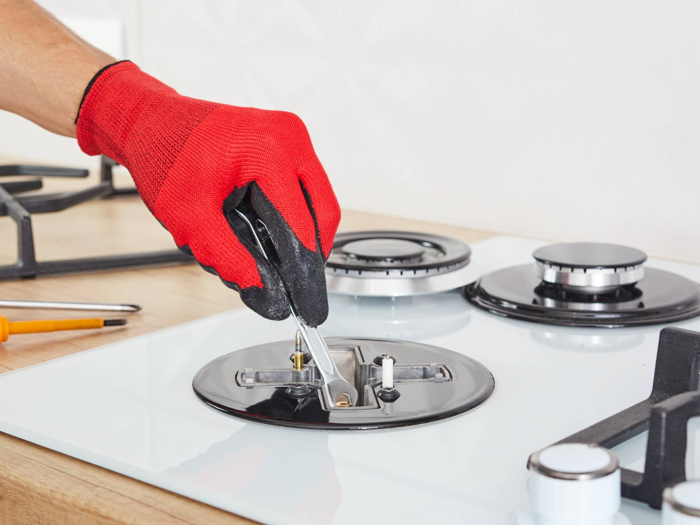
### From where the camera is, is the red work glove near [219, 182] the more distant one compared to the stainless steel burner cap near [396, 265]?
no

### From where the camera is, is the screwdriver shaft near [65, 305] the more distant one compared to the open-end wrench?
yes

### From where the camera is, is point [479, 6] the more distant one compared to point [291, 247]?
yes

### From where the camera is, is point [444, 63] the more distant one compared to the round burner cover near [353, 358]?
yes

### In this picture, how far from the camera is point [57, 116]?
It's roughly 80.0 centimetres from the lens.

